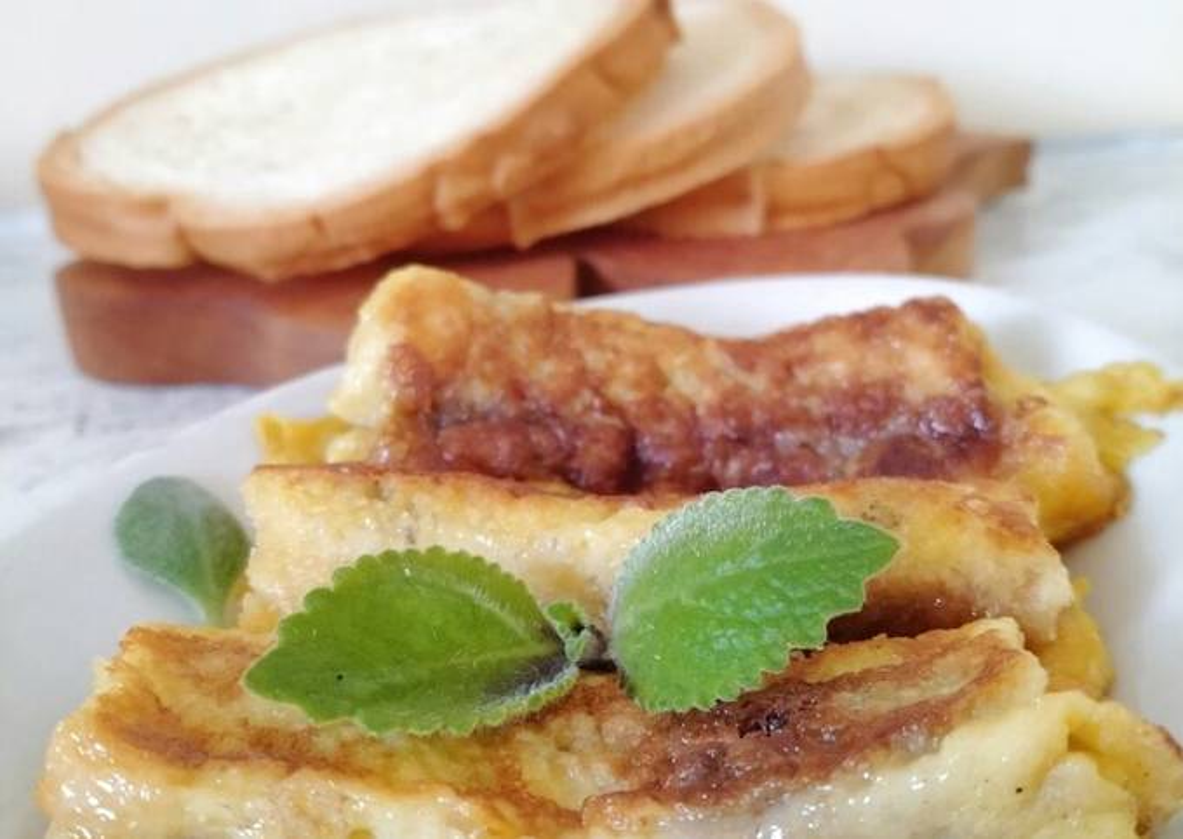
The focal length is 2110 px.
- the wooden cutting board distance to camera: 439 millimeters
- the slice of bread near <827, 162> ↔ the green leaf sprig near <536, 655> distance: 226 millimeters
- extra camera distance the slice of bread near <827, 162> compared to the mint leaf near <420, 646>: 208 millimeters
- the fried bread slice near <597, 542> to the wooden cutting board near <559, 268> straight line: 173 millimeters
